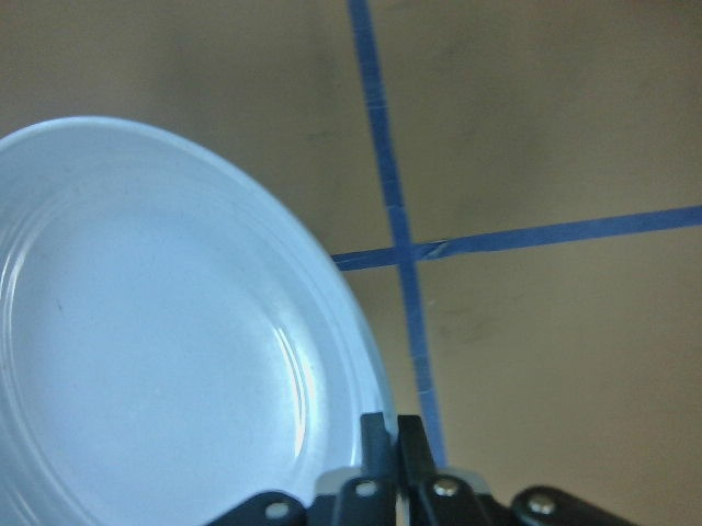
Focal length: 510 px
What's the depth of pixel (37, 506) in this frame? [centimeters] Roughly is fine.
23 centimeters
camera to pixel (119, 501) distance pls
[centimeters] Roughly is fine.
22 centimeters
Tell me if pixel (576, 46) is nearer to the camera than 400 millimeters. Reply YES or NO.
YES
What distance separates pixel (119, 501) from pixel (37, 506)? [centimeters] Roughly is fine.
4 centimeters
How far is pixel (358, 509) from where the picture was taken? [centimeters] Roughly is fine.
11 centimeters
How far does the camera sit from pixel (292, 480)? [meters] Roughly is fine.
0.21 meters
